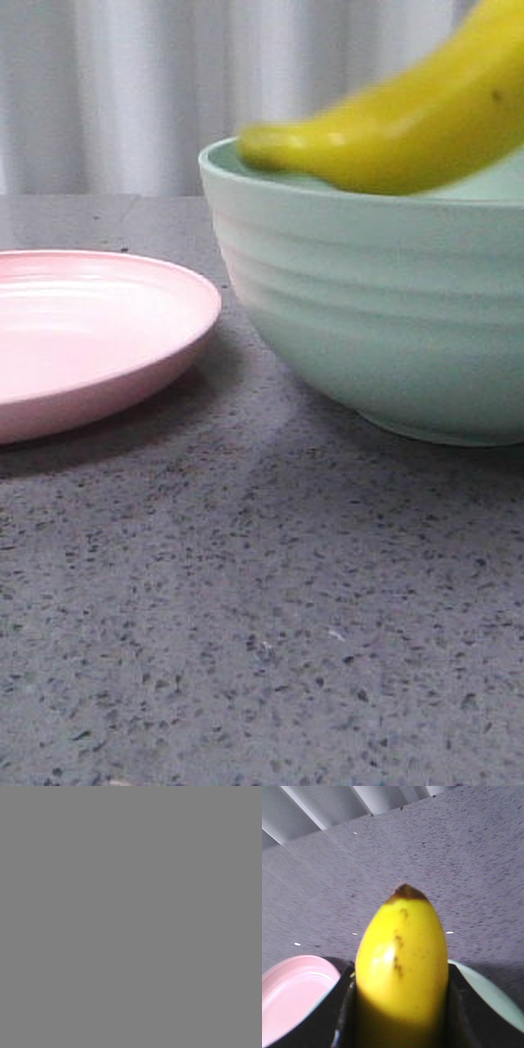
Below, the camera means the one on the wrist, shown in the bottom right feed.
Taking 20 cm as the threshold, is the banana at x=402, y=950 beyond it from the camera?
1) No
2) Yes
1

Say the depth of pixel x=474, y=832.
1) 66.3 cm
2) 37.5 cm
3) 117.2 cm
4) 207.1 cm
2

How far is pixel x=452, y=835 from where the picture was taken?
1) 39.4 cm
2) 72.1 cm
1

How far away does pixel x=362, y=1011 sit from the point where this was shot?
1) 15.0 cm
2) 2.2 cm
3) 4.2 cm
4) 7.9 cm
4

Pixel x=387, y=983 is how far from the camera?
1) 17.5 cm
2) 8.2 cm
2

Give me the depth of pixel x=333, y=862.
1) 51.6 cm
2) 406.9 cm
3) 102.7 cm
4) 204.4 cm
1

